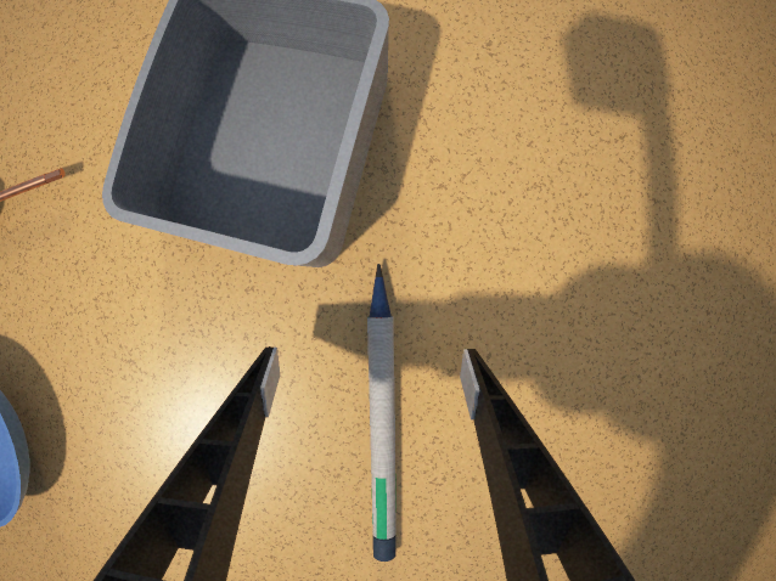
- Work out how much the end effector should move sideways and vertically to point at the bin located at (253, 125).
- 5.0 centimetres to the left and 7.5 centimetres up
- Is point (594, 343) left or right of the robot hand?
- right
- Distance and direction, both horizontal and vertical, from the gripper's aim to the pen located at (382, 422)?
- 0.5 centimetres to the right and 3.3 centimetres down
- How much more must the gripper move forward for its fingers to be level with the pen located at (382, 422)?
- approx. 0.6 centimetres
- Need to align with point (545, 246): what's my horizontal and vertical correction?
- 7.4 centimetres to the right and 2.9 centimetres up
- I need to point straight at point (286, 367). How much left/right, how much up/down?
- 3.5 centimetres to the left and 2.0 centimetres down
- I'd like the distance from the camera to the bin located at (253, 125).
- approx. 18.8 centimetres
